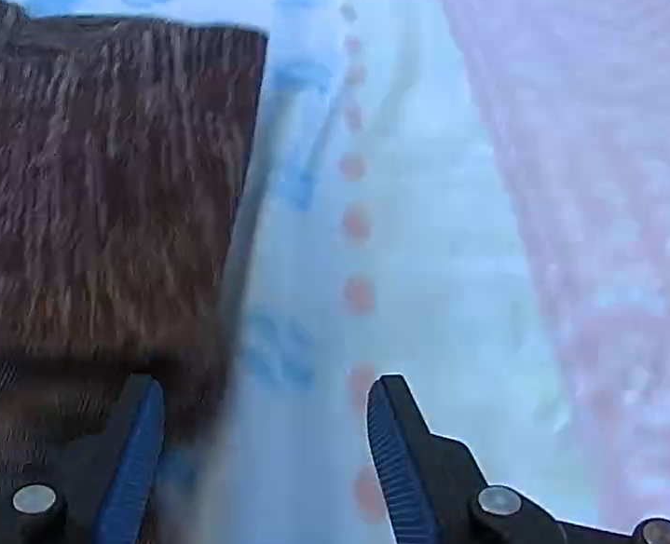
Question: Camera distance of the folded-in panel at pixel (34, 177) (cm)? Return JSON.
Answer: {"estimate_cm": 18.7}

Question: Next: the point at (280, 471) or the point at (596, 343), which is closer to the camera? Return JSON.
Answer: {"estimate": "point at (280, 471)"}

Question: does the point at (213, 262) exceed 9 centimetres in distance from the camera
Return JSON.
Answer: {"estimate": true}

